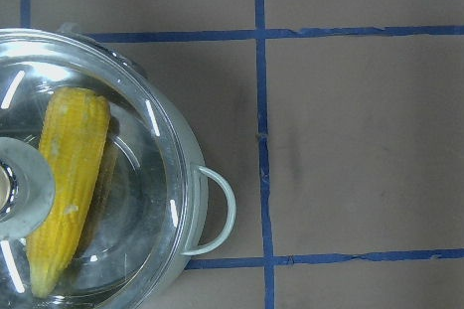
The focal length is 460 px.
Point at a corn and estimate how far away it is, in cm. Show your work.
Position in the image: (67, 196)
Edge pixels: (42, 297), (84, 88)
Size in pixels = sqrt((84 - 42)^2 + (297 - 88)^2) = 213 px
Real size ≈ 18.4 cm
Depth = focal length * real size / size in pixels = 460 * 18.4 / 213 = 39.7 cm
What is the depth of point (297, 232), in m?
0.483
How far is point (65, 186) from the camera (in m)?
0.383
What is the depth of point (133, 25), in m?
0.474
